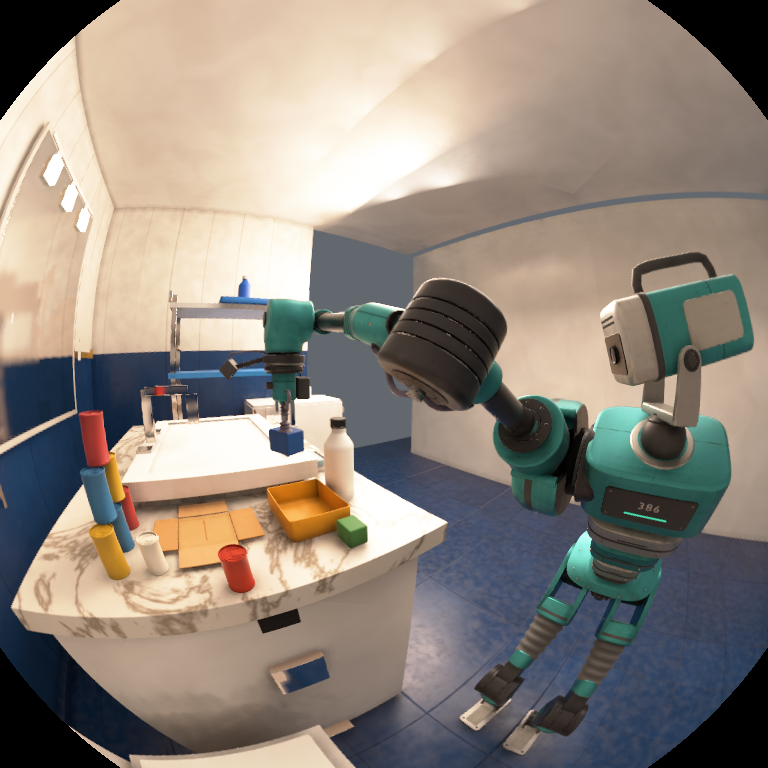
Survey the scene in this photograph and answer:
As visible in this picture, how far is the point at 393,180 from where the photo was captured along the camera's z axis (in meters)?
1.743

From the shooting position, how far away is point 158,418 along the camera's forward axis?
179.3cm

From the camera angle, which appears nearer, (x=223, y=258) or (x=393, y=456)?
(x=223, y=258)

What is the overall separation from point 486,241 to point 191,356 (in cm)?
302.7

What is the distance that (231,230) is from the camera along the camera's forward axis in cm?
202.0

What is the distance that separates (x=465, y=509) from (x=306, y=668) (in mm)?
2003

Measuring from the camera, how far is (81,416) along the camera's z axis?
0.253 meters

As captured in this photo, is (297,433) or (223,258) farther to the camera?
(223,258)

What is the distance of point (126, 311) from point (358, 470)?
279.2cm

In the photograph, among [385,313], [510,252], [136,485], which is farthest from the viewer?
[510,252]

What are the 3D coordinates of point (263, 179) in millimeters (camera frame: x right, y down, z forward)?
(-909, -1543, 1588)

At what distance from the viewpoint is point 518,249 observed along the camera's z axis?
7.480ft

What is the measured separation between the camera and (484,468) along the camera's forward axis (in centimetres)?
273.7

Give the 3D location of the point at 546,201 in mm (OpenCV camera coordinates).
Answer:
(1362, -1529, 1726)

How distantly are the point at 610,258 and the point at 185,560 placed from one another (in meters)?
2.835

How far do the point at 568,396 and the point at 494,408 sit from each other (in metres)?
2.270

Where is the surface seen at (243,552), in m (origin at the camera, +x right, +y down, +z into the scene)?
(-0.200, 0.239, 0.314)

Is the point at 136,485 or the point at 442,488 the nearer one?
the point at 136,485

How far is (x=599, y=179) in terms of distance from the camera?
1.214m

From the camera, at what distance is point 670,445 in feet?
0.666

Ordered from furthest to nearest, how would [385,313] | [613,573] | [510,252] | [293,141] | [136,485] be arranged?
[510,252] → [293,141] → [136,485] → [613,573] → [385,313]

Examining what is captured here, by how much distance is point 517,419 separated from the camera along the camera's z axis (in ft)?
0.962

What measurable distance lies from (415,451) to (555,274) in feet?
8.707
